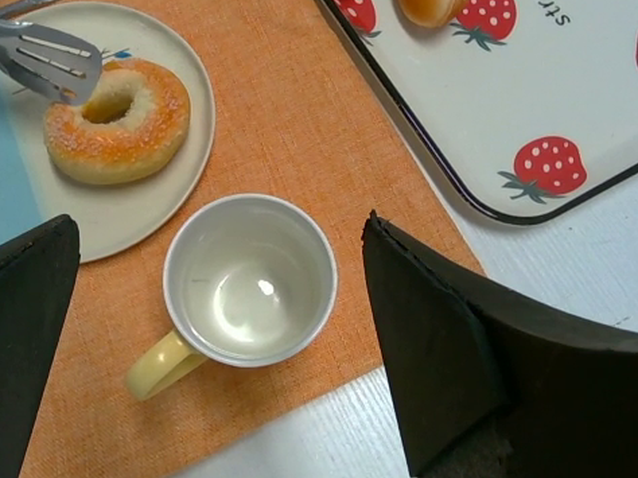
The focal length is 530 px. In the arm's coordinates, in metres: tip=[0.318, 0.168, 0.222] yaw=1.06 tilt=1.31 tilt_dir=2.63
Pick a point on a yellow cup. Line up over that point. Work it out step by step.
Yellow cup: at (249, 263)
Going straight down, the gripper lands at: (235, 324)
Error right in the image ~ 0.008 m
Error up in the image ~ 0.038 m
Image right, in the arm's axes = (cos(yaw), sin(yaw)) = (cos(1.06), sin(1.06)) = (0.489, 0.872)
Image up, in the arm's axes = (-sin(yaw), cos(yaw)) = (-0.872, 0.489)
Move = error right * image right + error up * image up = 0.008 * (0.489, 0.872) + 0.038 * (-0.872, 0.489) = (-0.029, 0.026) m
Target = tip + move = (0.318, 0.168) + (-0.029, 0.026) = (0.289, 0.194) m
Distance to move = sqrt((-0.029)**2 + 0.026**2) = 0.039 m
Lined up already (within 0.02 m)? 0.039 >= 0.02, so no
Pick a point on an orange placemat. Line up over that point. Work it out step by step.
Orange placemat: at (306, 136)
Going straight down, the gripper lands at: (235, 324)
Error right in the image ~ 0.048 m
Error up in the image ~ 0.129 m
Image right, in the arm's axes = (cos(yaw), sin(yaw)) = (cos(1.06), sin(1.06)) = (0.489, 0.872)
Image up, in the arm's axes = (-sin(yaw), cos(yaw)) = (-0.872, 0.489)
Move = error right * image right + error up * image up = 0.048 * (0.489, 0.872) + 0.129 * (-0.872, 0.489) = (-0.089, 0.105) m
Target = tip + move = (0.318, 0.168) + (-0.089, 0.105) = (0.229, 0.273) m
Distance to move = sqrt((-0.089)**2 + 0.105**2) = 0.138 m
Lined up already (within 0.02 m)? 0.138 >= 0.02, so no
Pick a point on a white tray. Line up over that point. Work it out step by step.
White tray: at (540, 119)
Going straight down, the gripper lands at: (235, 324)
Error right in the image ~ 0.220 m
Error up in the image ~ 0.144 m
Image right, in the arm's axes = (cos(yaw), sin(yaw)) = (cos(1.06), sin(1.06)) = (0.489, 0.872)
Image up, in the arm's axes = (-sin(yaw), cos(yaw)) = (-0.872, 0.489)
Move = error right * image right + error up * image up = 0.220 * (0.489, 0.872) + 0.144 * (-0.872, 0.489) = (-0.018, 0.262) m
Target = tip + move = (0.318, 0.168) + (-0.018, 0.262) = (0.300, 0.430) m
Distance to move = sqrt((-0.018)**2 + 0.262**2) = 0.263 m
Lined up already (within 0.02 m)? 0.263 >= 0.02, so no
